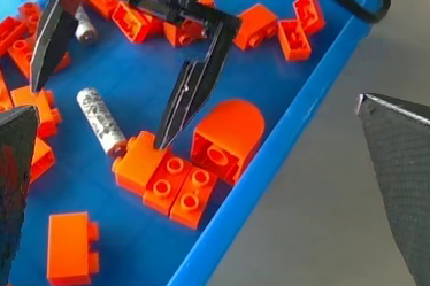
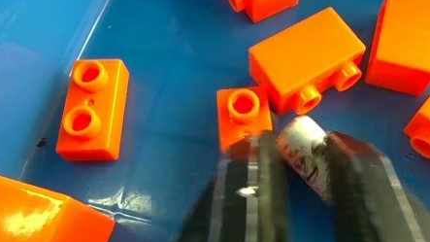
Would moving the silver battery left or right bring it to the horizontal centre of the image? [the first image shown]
right
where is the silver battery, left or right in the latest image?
right
